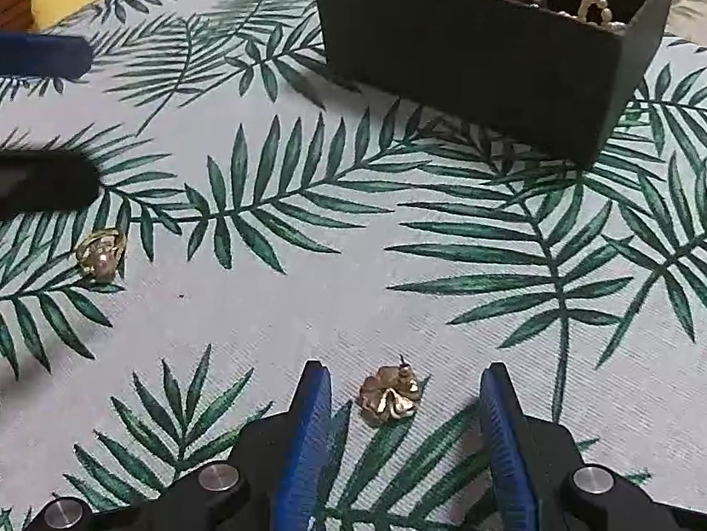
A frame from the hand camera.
camera depth of the gold flower earring (mm) = 129
the gold flower earring_width (mm) = 18
